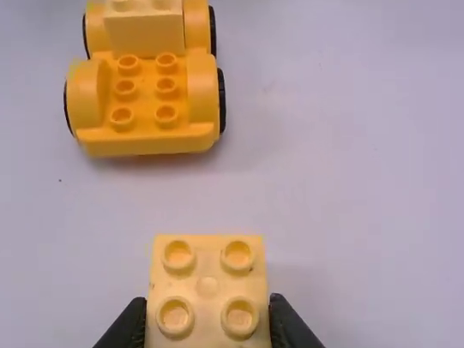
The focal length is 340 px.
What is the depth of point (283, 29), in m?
0.193
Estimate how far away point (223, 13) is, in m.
0.203
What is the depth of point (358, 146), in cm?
14.3
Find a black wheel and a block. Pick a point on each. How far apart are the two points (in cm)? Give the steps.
Black wheel: pixel (219, 72), depth ≈ 13.5 cm
Block: pixel (207, 345), depth ≈ 8.1 cm
Offset across the image ≈ 8.5 cm
Depth offset = 13.5 - 8.1 = 5.4 cm
Total distance = sqrt(offset across the image^2 + depth offset^2) = sqrt(8.5^2 + 5.4^2) = 10.1 cm
